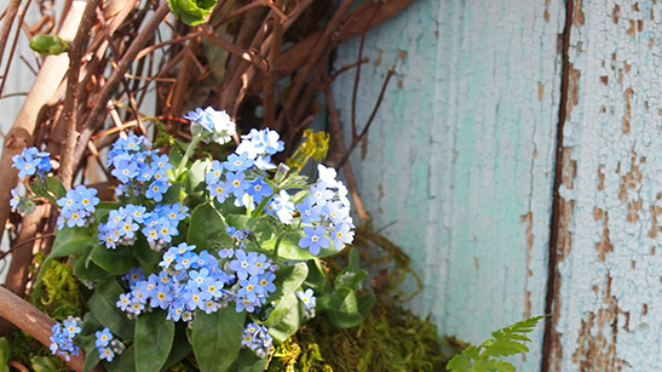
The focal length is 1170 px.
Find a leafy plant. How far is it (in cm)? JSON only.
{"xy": [200, 253], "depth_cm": 48.3}
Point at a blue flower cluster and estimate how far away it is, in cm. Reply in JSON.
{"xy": [200, 284], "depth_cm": 48.0}
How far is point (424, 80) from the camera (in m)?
0.592
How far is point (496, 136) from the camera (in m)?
0.578
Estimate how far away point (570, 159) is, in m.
0.563
